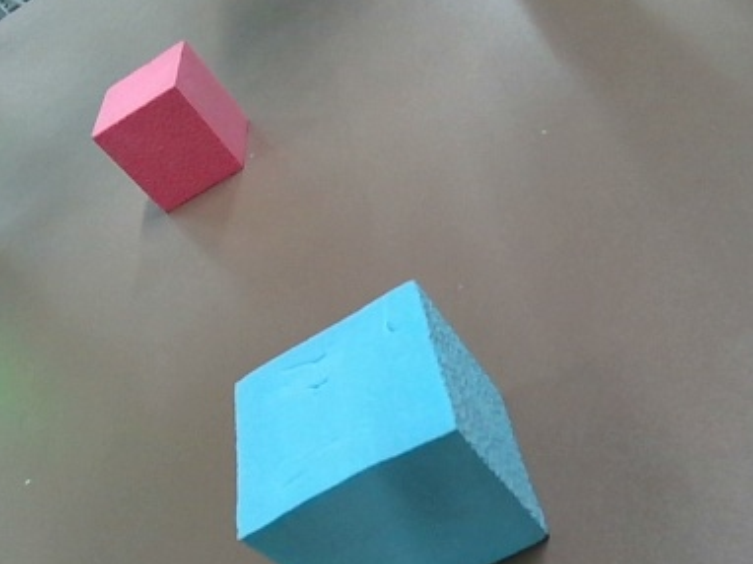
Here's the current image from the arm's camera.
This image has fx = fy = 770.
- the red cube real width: 8 centimeters
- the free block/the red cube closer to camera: The free block
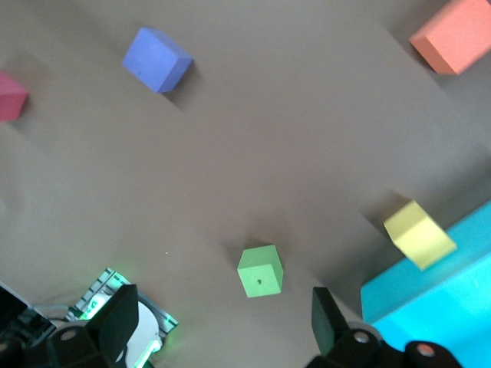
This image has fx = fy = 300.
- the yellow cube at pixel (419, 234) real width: 6 centimeters
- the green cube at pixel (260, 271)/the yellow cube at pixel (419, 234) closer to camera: The yellow cube
